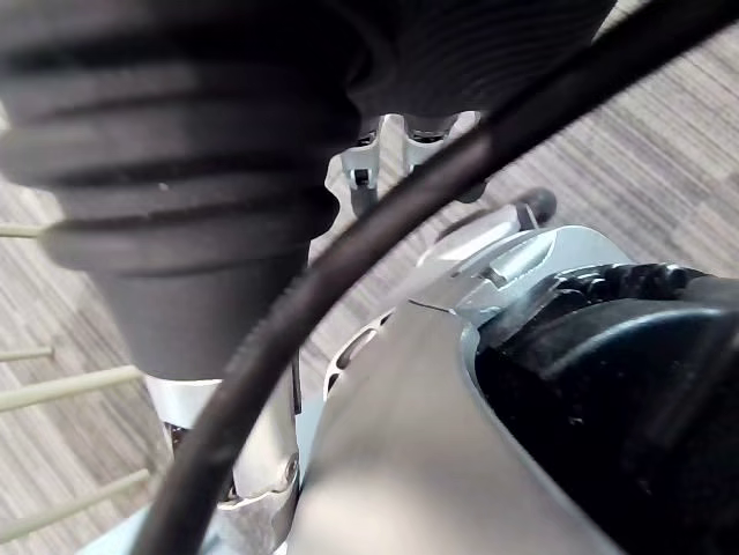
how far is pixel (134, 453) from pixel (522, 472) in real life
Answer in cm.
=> 101.6cm
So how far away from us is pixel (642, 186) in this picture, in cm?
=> 50.1cm
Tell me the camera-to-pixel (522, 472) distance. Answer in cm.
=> 7.0cm
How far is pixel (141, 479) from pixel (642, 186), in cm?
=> 113.5cm
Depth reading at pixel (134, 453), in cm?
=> 83.6cm
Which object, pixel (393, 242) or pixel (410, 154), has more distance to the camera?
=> pixel (410, 154)
